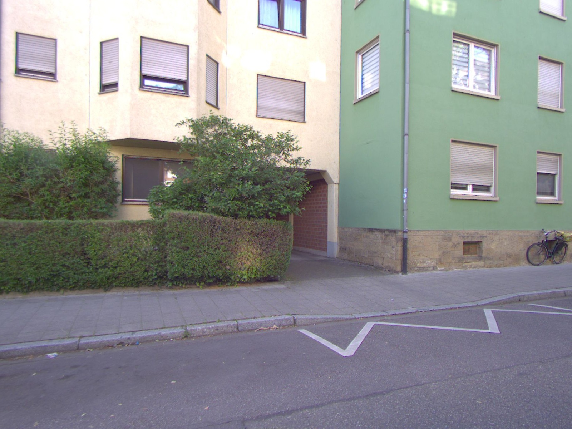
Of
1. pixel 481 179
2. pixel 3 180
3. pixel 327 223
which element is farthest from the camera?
pixel 327 223

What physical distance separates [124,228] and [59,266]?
127 cm

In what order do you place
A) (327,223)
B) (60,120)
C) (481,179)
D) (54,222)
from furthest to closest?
1. (327,223)
2. (481,179)
3. (60,120)
4. (54,222)

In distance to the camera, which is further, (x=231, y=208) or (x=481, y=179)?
(x=481, y=179)

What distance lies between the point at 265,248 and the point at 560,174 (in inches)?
437

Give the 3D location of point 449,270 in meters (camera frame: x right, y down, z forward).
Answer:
(4.40, 1.46, 9.62)

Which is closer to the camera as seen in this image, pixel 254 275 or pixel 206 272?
pixel 206 272

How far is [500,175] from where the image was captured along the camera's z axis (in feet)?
36.5

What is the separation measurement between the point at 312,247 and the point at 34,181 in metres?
9.09

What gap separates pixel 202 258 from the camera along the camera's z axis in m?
6.91

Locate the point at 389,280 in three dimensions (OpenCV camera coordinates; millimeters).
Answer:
(2445, 1502, 8444)

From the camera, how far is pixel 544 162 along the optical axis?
478 inches

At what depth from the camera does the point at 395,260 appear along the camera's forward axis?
9.52m

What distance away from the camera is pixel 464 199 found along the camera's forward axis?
10.5m

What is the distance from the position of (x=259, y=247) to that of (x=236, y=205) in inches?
39.8

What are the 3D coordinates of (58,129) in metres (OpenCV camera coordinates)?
(-5.81, -2.08, 8.79)

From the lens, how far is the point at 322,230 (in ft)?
42.1

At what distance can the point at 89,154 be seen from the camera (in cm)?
739

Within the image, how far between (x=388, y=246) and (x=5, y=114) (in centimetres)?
1024

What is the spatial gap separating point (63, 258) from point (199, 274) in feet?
8.03

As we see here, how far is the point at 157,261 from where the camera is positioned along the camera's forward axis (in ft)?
22.5

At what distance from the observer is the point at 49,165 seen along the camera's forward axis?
7.28 m

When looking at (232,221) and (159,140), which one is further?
(159,140)
